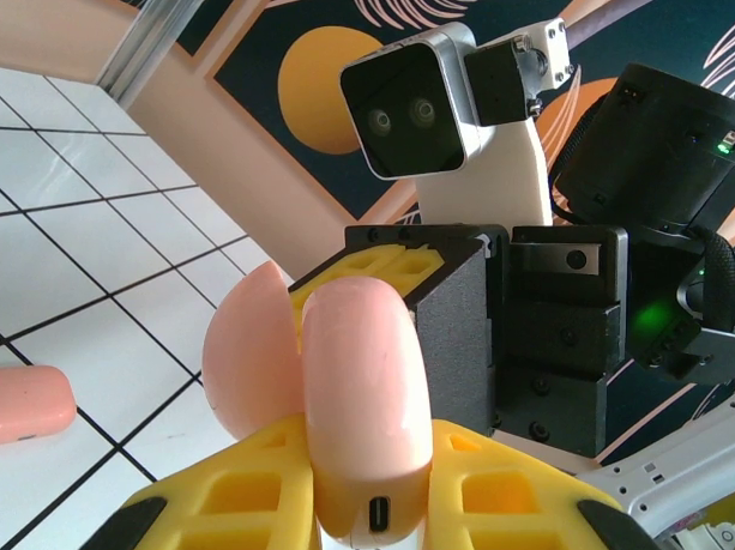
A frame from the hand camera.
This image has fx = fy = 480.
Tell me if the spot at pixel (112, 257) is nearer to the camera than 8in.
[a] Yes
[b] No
b
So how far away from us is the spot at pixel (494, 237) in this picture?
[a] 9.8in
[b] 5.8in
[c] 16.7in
b
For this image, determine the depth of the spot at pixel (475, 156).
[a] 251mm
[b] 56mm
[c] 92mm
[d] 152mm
d
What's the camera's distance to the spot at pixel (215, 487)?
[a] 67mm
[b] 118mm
a
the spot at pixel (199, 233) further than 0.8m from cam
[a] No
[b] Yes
a
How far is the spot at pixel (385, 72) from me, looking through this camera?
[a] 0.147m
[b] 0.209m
a
